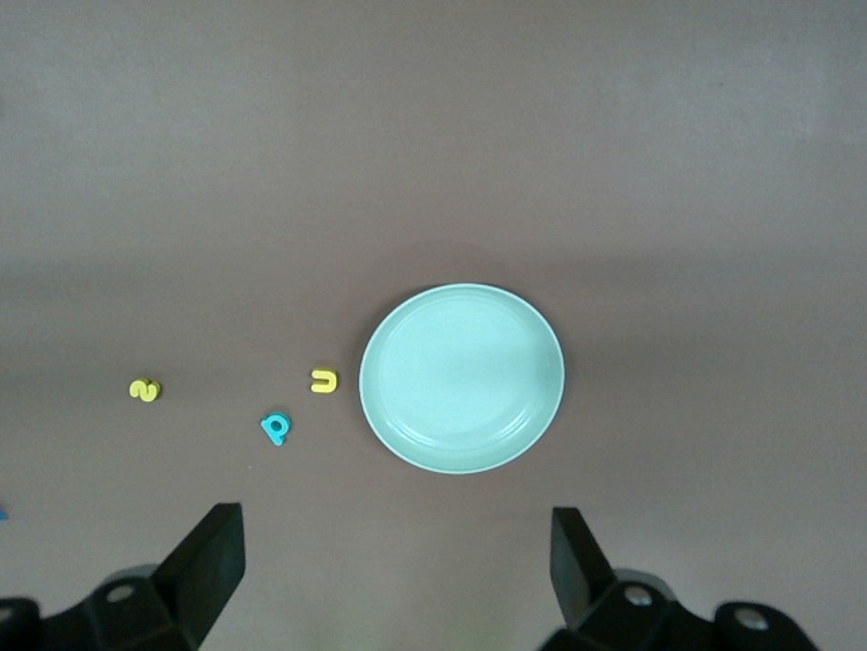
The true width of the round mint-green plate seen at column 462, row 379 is 19.6 centimetres.
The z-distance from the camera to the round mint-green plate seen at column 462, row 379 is 52.7 centimetres.
